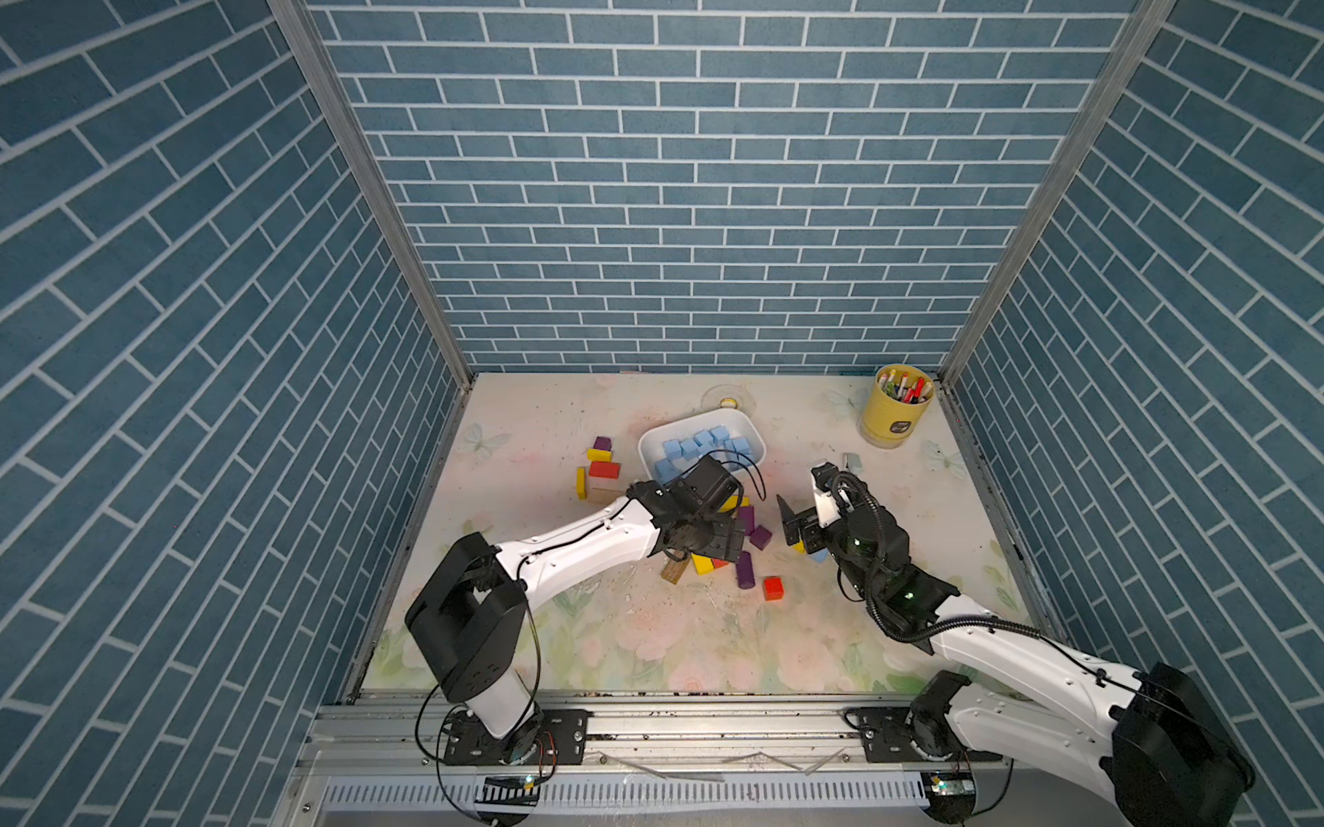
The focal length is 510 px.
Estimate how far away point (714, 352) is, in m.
1.222
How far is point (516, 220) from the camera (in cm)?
95.7
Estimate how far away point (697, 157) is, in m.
0.874
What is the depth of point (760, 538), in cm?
94.0
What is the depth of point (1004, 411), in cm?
106.7
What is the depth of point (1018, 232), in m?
0.969
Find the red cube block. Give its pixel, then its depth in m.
(773, 586), 0.881 m
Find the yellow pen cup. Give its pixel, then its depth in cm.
(901, 393), 106.8 cm
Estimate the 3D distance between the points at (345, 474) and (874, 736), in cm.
92.5
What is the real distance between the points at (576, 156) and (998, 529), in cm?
105.7
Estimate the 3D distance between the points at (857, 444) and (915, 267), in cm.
38.8
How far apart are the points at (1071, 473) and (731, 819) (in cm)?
77.4
